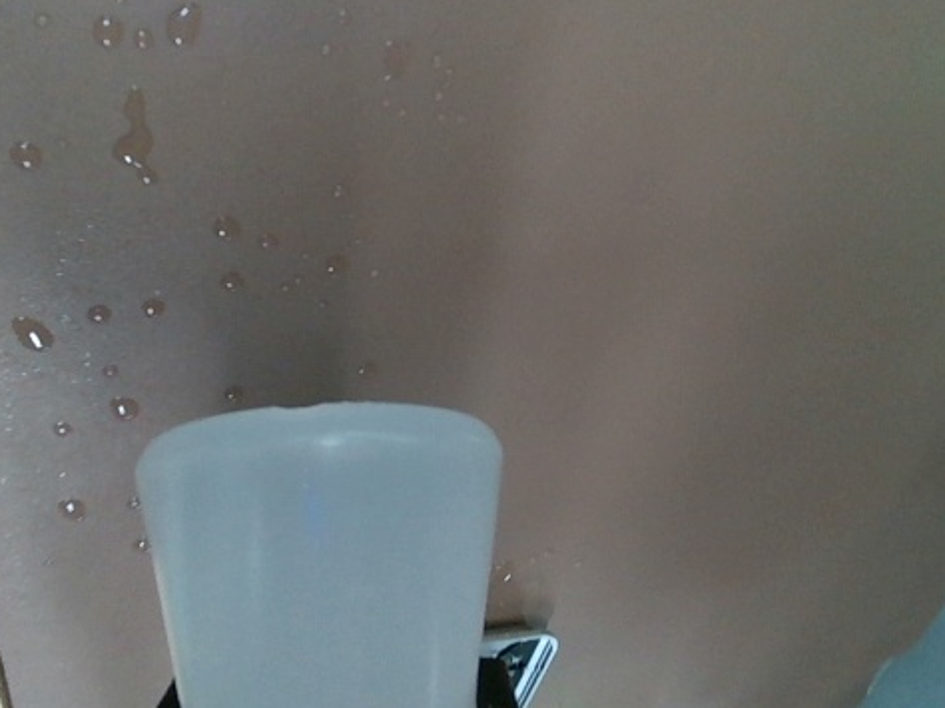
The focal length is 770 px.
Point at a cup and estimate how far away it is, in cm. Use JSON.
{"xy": [321, 535], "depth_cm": 12.2}
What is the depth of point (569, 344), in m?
0.40
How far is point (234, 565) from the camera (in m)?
0.12
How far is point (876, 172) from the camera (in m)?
0.40
